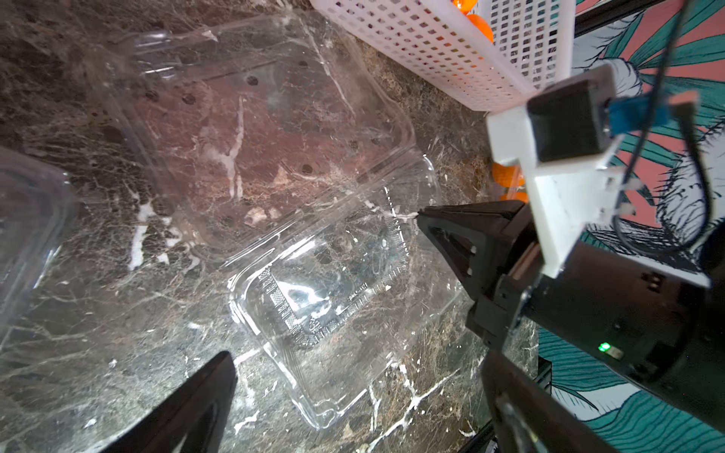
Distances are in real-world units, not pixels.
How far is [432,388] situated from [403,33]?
38.5 cm

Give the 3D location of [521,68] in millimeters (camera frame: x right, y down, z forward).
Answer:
(222, -190, 339)

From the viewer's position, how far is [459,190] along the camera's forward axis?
14.26 inches

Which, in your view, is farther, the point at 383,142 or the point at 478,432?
the point at 478,432

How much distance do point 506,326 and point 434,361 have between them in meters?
0.235

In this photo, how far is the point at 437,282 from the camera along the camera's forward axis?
0.338 metres

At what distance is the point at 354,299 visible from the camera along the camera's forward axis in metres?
0.257

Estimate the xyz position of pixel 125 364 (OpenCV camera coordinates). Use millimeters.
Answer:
(-140, 82, 154)

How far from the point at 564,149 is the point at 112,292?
0.245m

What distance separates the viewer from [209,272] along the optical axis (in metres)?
0.180

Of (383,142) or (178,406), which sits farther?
(383,142)

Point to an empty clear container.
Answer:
[325,275]

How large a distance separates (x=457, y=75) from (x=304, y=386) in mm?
325

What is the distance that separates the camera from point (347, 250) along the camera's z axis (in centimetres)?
25.0

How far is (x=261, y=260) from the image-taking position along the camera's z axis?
0.201 metres

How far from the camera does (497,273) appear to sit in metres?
0.153

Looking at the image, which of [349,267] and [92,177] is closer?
[92,177]

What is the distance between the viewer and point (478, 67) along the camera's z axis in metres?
0.238
